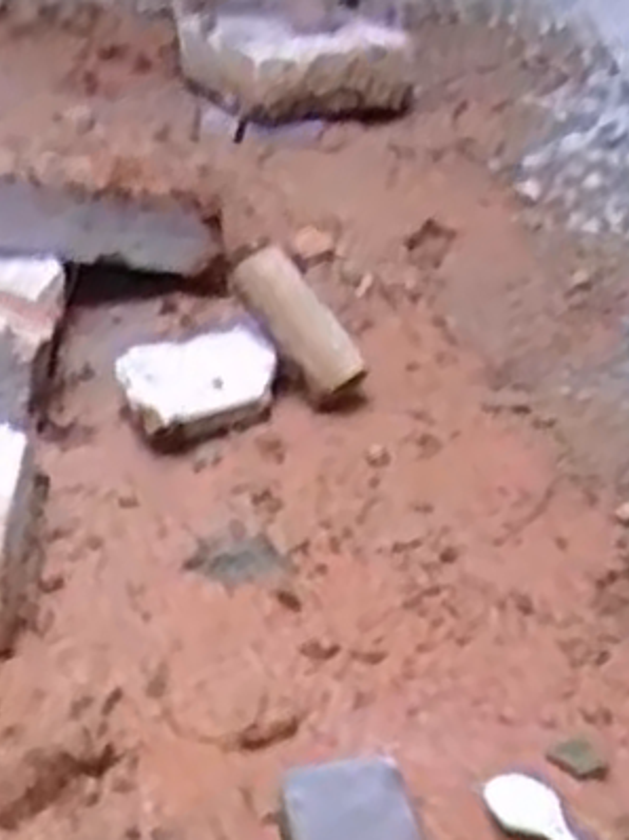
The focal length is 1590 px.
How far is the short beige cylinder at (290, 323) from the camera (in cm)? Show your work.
Opposite edges: (250, 254), (348, 387)
True size ≈ 14.1 cm
Apparent size = √((348 - 250)² + (387 - 254)²) = 165 px
Distance from the camera = focal length × true size / apparent size = 1590 × 14.1 / 165 = 135.9 cm
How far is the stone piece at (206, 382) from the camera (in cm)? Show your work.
Opposite edges: (124, 395), (278, 363)
True size ≈ 13.3 cm
Apparent size = √((278 - 124)² + (395 - 363)²) = 157 px
Distance from the camera = focal length × true size / apparent size = 1590 × 13.3 / 157 = 134.7 cm
